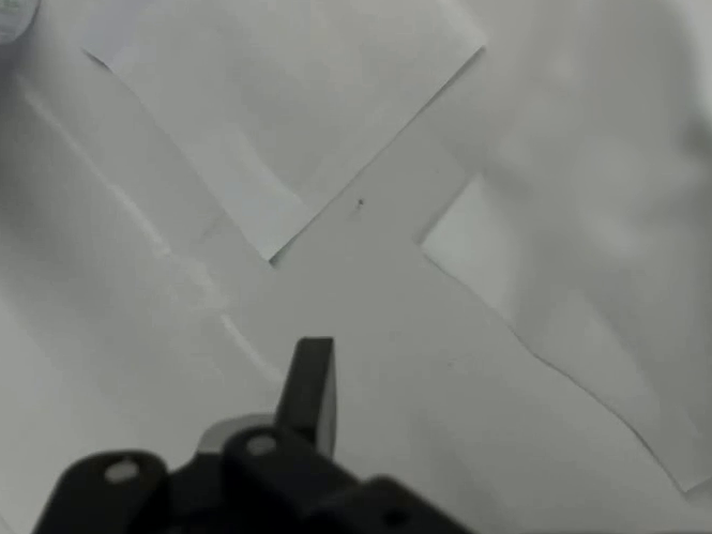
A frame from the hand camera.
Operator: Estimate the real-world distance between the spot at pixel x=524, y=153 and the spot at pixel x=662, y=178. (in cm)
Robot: ~4.4 cm
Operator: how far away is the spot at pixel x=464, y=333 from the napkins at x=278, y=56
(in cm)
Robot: ~12.2 cm
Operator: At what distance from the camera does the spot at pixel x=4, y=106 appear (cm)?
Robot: ~36.4 cm
